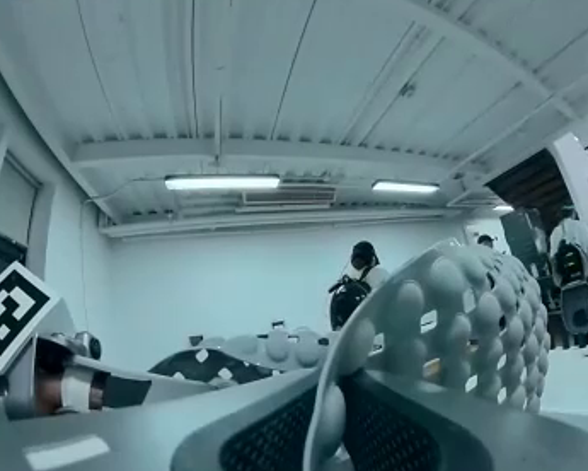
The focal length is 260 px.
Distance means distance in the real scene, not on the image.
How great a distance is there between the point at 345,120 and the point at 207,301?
2.904 metres

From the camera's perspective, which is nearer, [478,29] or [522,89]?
[478,29]

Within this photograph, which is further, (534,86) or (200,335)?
(200,335)

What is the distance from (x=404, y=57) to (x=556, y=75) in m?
1.875

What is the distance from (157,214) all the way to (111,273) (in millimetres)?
1058

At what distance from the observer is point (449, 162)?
3.342 meters

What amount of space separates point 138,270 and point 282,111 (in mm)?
2836

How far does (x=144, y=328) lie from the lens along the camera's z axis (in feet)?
10.612

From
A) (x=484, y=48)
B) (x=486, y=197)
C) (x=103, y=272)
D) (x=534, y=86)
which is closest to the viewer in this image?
(x=484, y=48)

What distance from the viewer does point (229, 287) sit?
3672mm

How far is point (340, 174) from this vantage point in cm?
352.0

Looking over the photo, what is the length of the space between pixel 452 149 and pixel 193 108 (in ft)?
10.643

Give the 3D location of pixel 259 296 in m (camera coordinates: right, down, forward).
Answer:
(-0.506, 0.872, 3.727)

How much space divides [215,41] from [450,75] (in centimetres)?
203.2

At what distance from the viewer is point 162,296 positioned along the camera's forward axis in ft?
11.249

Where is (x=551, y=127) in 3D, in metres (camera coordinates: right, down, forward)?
(3.561, -1.631, 2.424)

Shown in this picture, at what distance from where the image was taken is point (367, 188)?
3.902m

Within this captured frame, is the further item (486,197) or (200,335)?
(486,197)

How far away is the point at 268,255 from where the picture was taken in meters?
3.933

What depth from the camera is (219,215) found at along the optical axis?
11.710 ft

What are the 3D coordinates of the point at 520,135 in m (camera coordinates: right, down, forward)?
(3.197, -1.516, 2.733)

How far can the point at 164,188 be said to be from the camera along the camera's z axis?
3.201 meters

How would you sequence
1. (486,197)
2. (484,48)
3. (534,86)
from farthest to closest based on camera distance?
(486,197)
(534,86)
(484,48)
